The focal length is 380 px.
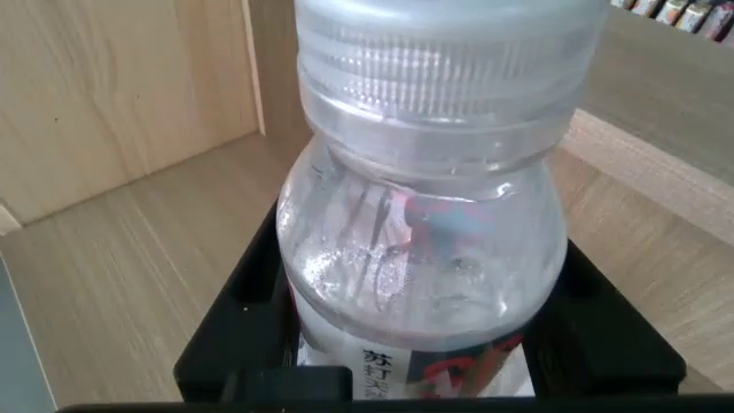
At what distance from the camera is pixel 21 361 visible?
1.041 ft

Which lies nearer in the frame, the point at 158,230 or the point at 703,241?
the point at 703,241

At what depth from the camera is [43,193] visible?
1.318 ft

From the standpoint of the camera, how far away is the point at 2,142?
353 millimetres

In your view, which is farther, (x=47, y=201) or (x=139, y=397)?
(x=47, y=201)

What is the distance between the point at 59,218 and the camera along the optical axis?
0.41 m

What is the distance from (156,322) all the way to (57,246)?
15.7 cm

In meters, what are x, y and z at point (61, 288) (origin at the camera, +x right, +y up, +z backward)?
(-0.298, -0.080, -0.362)

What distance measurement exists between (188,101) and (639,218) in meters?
0.48

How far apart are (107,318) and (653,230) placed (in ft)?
1.62

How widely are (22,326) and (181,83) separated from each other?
285mm

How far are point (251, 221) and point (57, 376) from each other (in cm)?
21.2

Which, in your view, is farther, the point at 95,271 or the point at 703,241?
the point at 95,271

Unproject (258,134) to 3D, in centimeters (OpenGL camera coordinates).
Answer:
(-14.9, 10.0, -52.0)

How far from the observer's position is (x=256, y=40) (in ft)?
1.44

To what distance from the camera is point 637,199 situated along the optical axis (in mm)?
312

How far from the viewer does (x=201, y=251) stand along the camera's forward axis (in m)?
0.39

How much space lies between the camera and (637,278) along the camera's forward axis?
34.7 cm

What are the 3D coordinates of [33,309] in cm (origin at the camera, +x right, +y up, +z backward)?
(-31.2, -9.6, -34.7)

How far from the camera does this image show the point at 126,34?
362 mm

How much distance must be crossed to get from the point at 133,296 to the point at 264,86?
287 mm
